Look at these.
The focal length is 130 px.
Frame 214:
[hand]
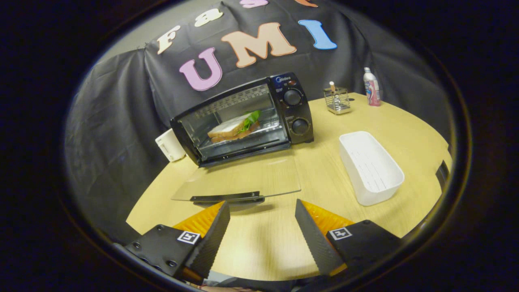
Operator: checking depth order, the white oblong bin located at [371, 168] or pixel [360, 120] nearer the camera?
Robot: white oblong bin located at [371, 168]
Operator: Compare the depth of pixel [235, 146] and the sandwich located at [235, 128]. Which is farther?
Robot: pixel [235, 146]
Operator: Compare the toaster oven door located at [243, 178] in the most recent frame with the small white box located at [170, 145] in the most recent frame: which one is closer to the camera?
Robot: toaster oven door
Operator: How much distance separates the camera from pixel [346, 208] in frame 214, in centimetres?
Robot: 15.0
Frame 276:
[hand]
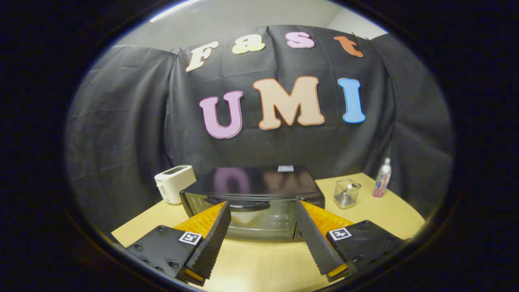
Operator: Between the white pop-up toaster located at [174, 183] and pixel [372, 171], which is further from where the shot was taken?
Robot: pixel [372, 171]
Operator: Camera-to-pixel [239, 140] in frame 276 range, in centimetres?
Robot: 79.1
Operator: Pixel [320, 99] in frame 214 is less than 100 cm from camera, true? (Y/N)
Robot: Y
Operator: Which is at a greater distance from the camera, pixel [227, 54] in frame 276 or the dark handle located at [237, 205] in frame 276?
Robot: pixel [227, 54] in frame 276
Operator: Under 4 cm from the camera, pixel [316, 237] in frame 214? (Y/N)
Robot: N
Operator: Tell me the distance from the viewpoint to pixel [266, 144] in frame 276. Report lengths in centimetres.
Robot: 76.4
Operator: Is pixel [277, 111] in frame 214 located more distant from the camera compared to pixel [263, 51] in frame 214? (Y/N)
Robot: N
